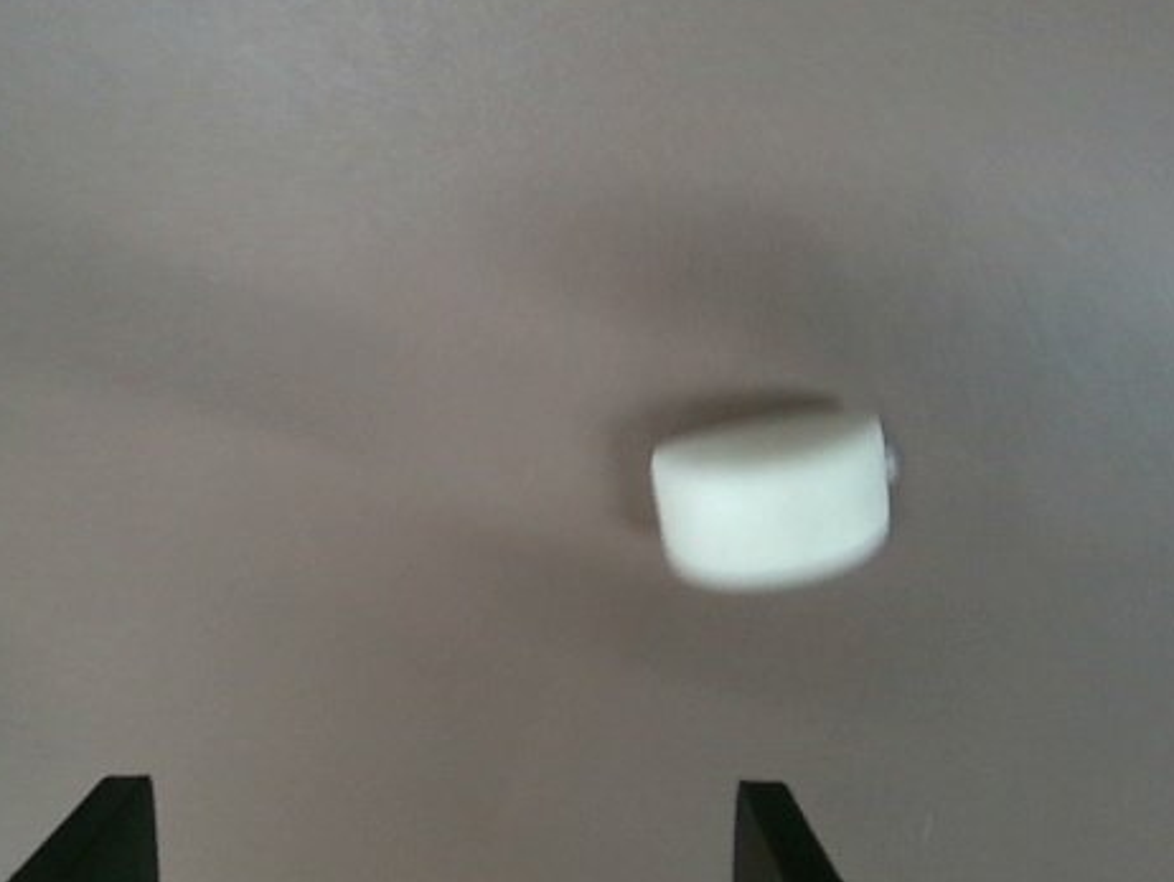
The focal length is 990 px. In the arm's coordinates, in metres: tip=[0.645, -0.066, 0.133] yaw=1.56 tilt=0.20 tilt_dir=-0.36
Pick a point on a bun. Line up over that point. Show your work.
Bun: pixel (771, 499)
Going straight down, the gripper lands at: (503, 542)
Offset right in the image ≈ 0.072 m
Offset up in the image ≈ 0.025 m
Image right, in the arm's axes = (cos(yaw), sin(yaw)) = (cos(1.56), sin(1.56)) = (0.011, 1.000)
Image up, in the arm's axes = (-sin(yaw), cos(yaw)) = (-1.000, 0.011)
Move = offset right * image right + offset up * image up = 0.072 * (0.011, 1.000) + 0.025 * (-1.000, 0.011) = (-0.024, 0.072) m
Goal = tip + move = (0.645, -0.066) + (-0.024, 0.072) = (0.621, 0.006) m
Distance to move = sqrt((-0.024)^2 + 0.072^2) = 0.076 m
Already lined up (within 0.02 m)? 0.076 >= 0.02, so no
